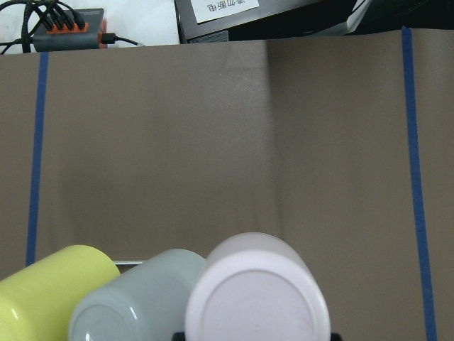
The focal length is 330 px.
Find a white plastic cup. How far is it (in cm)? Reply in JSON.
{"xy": [257, 293], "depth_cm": 13.9}
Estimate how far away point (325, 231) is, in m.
0.331
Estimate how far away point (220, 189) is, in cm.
34.2
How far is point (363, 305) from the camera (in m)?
0.319
